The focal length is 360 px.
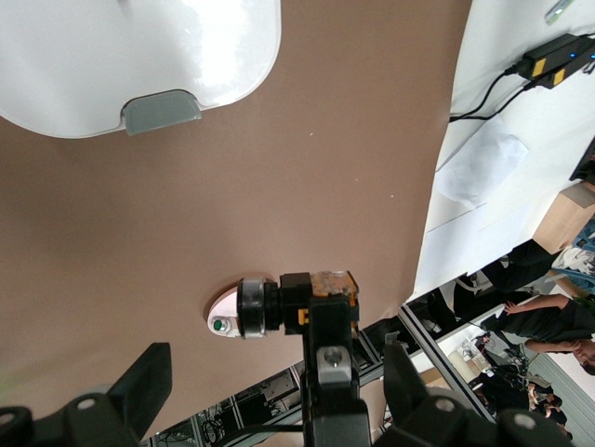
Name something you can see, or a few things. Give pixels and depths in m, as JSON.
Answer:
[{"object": "switch", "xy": [298, 303], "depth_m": 0.352}]

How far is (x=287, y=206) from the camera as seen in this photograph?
0.681 m

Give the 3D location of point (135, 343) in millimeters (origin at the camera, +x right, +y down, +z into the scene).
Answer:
(-351, 245, 760)

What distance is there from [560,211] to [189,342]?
1268 millimetres

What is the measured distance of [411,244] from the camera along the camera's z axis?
3.236ft

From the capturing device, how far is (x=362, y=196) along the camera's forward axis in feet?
2.479

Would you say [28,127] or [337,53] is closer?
[28,127]

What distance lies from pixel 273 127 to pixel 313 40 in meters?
0.133

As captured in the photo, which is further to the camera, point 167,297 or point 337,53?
point 167,297

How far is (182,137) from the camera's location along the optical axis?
19.58 inches

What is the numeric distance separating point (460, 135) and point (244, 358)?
80.0 centimetres

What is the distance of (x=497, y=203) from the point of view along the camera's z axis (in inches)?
41.78

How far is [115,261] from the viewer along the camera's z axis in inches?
23.35

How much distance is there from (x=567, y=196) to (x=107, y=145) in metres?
1.358

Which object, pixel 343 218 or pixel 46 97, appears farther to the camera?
pixel 343 218

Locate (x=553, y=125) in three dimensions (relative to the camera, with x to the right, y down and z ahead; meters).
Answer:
(0.640, -0.258, 0.903)

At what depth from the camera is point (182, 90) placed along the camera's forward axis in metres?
0.303

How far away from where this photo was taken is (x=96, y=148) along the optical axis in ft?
1.499
